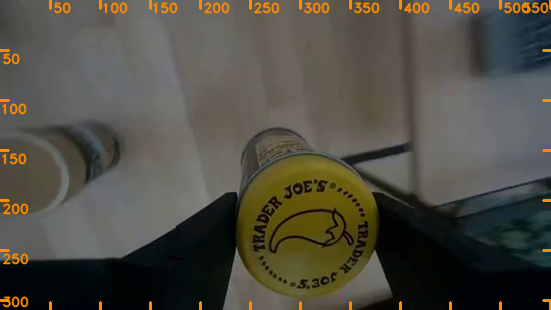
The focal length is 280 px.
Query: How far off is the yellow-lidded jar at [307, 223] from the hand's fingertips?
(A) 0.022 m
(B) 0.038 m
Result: (A) 0.022 m
